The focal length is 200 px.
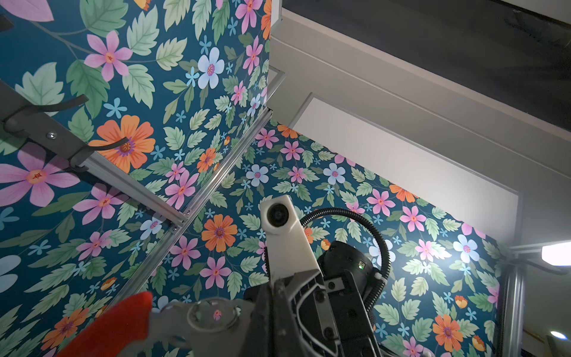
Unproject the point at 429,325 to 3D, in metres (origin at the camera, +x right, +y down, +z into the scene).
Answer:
(0.475, 0.410, 0.605)

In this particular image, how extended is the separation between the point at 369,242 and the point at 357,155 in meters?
0.340

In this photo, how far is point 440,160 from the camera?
0.857 metres

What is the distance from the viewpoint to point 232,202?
2.375 ft

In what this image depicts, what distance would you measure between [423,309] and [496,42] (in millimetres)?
1663

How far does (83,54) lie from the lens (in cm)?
26.2

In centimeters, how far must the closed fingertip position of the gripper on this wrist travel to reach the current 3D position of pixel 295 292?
4.1

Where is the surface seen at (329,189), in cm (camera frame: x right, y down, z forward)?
(21.2, 3.3, 75.7)

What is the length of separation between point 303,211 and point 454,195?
0.617 metres

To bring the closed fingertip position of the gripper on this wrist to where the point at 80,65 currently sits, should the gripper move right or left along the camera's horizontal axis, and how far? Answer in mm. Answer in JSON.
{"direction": "left", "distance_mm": 255}

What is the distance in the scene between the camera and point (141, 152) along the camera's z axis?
41.5 cm

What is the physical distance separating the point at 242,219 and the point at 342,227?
0.353 m

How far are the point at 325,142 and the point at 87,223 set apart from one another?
31.47 inches

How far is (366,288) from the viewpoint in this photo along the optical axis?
0.811ft

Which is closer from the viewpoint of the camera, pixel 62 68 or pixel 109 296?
pixel 62 68

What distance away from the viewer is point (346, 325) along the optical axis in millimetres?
157

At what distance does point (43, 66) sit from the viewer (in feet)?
0.774

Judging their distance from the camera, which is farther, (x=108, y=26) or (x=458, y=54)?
(x=458, y=54)

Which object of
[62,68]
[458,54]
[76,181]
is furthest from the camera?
[458,54]

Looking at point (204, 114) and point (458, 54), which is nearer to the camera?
point (204, 114)

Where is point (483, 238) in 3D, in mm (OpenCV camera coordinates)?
(754, 193, 715)

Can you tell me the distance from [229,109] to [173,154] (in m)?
0.214

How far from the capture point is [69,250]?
381mm

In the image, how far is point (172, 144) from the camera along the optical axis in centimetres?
47.8

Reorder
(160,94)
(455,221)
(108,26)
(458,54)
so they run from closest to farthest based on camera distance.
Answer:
(108,26)
(160,94)
(455,221)
(458,54)

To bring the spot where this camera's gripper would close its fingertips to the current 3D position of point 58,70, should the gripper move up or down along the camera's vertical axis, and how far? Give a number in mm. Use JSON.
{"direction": "up", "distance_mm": 180}

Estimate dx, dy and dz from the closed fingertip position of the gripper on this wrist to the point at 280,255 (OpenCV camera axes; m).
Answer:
(0.007, 0.019, 0.106)
